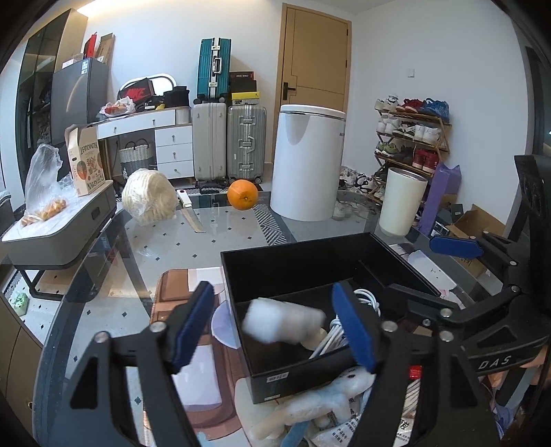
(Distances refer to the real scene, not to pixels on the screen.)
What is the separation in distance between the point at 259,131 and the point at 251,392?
187.4cm

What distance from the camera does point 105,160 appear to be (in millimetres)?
1516

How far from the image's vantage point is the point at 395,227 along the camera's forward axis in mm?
367

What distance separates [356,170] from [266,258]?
2.43m

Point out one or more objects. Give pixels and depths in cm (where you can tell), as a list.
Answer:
- pale blue soft toy [309,405]: 9.4 cm
- pale tumbler [401,201]: 34.1 cm
- brown mat [179,292]: 22.7 cm
- knife [191,215]: 40.5 cm
- orange [242,194]: 40.4 cm
- glass table [103,275]

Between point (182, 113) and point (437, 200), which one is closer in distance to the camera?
point (437, 200)

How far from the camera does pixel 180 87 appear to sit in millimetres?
1402

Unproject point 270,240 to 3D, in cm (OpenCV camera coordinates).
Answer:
(-0.7, 1.9, 35.2)

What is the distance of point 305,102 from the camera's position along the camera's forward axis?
2.11m

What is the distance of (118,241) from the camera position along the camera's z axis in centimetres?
30.6

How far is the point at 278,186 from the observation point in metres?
0.42

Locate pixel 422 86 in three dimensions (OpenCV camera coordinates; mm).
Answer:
(1267, -1220, 1170)

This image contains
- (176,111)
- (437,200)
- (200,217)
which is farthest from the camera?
(176,111)

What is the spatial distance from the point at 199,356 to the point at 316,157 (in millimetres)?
351

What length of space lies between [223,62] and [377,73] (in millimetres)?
1564

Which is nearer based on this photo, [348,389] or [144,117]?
[348,389]

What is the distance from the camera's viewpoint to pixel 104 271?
23.9 cm

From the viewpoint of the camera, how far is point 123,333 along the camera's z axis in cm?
16.4
